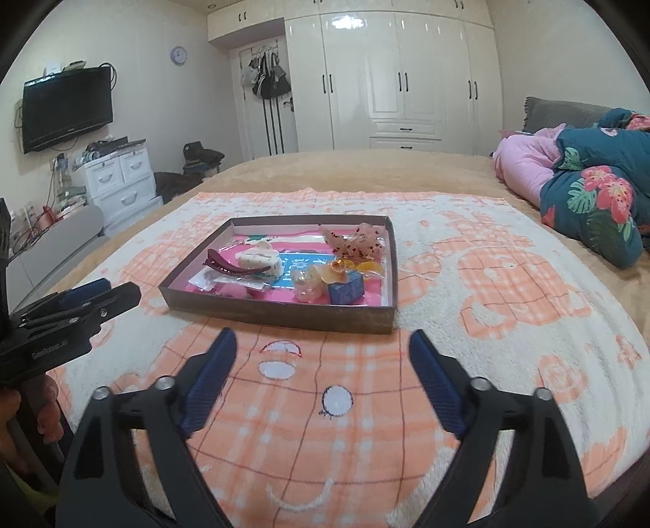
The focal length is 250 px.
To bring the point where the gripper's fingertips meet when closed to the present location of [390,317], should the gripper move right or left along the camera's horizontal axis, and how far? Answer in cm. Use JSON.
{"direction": "right", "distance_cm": 6.4}

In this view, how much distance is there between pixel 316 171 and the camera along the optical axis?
97.2 cm

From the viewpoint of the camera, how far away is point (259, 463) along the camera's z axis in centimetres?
13.5

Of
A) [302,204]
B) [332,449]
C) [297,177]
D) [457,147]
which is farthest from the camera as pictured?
[457,147]

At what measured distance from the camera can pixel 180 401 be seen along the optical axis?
2.56 inches

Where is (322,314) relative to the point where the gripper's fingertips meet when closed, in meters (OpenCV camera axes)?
(-0.001, 0.010, 0.116)

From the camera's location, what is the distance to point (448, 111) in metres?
2.032

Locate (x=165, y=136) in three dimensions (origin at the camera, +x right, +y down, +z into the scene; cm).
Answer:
(-148.3, -123.1, 177.9)

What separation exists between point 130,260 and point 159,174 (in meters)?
1.472

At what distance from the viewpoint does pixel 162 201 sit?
4.850ft

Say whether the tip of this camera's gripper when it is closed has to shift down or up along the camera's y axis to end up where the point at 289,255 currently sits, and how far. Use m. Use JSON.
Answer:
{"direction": "up", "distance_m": 0.054}

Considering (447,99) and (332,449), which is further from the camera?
(447,99)

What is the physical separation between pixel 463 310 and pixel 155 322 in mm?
387

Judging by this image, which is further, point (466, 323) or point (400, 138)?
point (400, 138)

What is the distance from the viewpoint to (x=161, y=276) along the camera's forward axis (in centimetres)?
37.3

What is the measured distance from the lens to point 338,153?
1459 mm

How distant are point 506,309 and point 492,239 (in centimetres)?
20.2

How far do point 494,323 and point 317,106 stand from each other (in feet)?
9.007

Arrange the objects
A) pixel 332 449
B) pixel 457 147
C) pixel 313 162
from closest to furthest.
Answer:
pixel 332 449, pixel 313 162, pixel 457 147

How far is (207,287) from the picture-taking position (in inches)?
12.53

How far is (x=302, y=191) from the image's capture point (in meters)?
0.670

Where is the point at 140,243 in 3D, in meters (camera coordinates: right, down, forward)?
(-0.451, -0.057, 0.498)

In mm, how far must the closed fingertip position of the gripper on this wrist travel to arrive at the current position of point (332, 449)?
96

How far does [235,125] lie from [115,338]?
351.0 centimetres

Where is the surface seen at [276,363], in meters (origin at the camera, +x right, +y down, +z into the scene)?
(-0.044, 0.092, 0.223)

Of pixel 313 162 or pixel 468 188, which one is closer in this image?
pixel 468 188

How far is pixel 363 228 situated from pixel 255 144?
343.8cm
